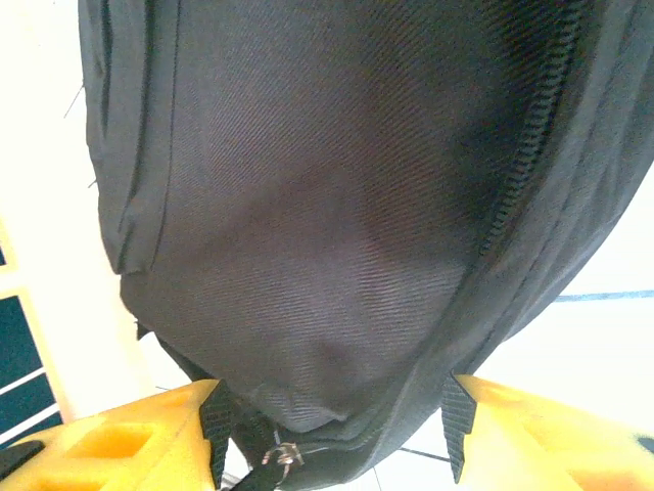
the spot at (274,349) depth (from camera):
5.6 in.
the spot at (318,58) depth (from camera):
4.4 in.
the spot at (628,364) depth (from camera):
6.6 in.
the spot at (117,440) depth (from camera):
2.8 in.
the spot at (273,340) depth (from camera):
5.6 in.
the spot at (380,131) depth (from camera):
4.1 in.
